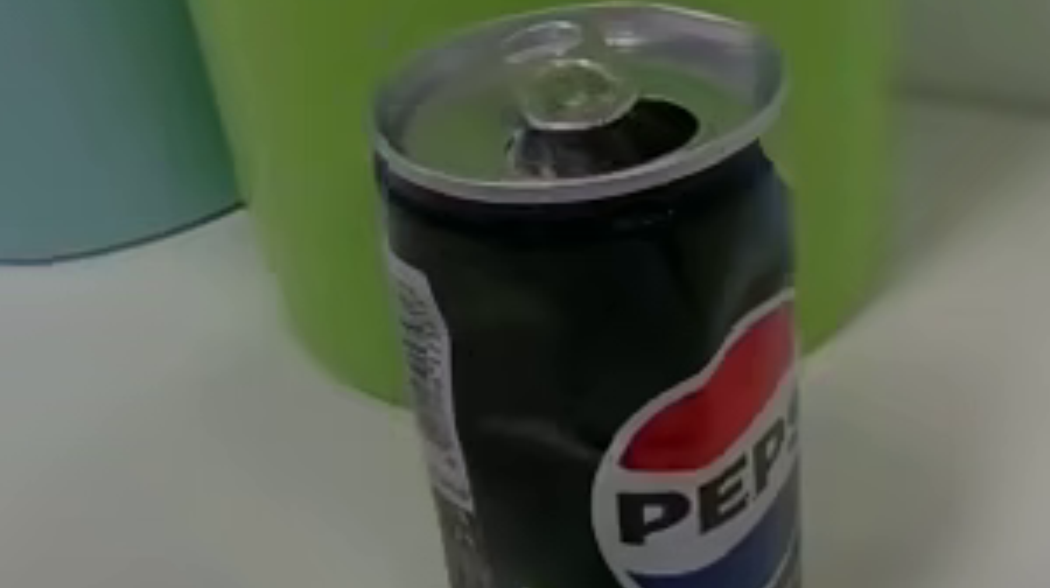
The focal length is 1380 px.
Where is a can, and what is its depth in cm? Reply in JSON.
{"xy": [593, 278], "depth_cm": 15.5}
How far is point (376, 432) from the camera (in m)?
0.284
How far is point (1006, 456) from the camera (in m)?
0.256
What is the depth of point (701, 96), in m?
0.165
